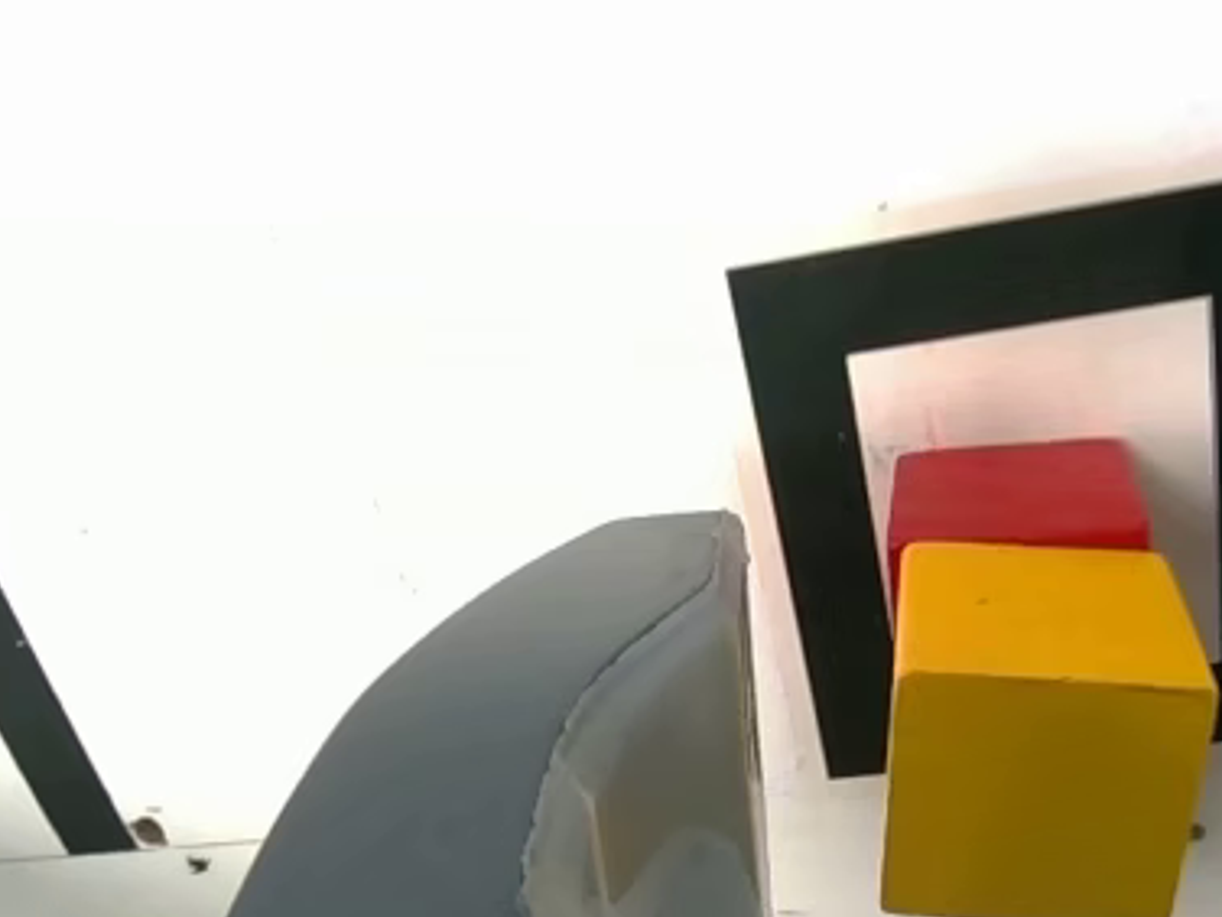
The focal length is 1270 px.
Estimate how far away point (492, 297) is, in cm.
22.7
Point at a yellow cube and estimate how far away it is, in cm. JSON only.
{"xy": [1051, 720], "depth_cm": 15.9}
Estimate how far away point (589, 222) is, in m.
0.22
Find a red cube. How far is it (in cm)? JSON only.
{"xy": [1057, 492], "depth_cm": 20.5}
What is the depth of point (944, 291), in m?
0.21
